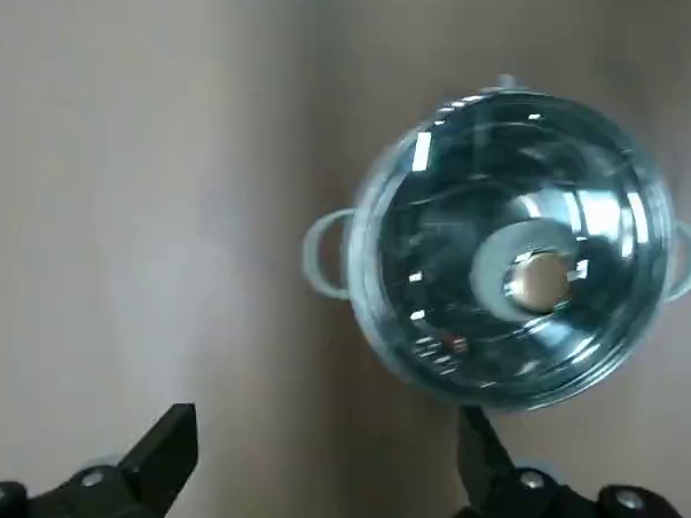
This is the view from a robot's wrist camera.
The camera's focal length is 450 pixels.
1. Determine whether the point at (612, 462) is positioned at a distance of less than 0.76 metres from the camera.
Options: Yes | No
Yes
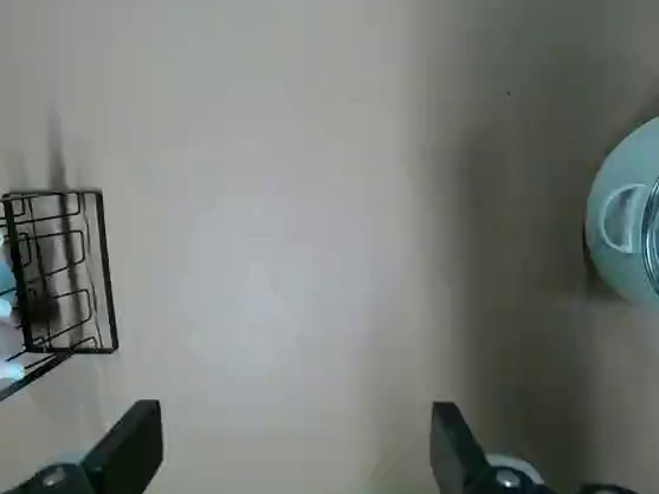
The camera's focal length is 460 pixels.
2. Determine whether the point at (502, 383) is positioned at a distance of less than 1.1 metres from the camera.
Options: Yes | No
Yes
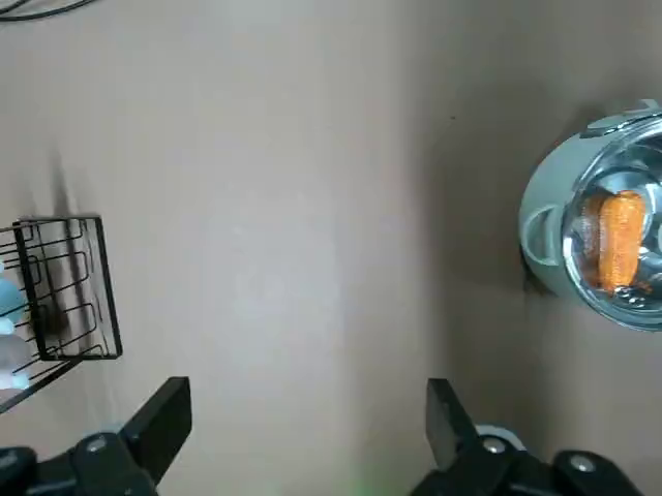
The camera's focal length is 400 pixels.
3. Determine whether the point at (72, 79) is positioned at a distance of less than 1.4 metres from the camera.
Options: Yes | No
Yes
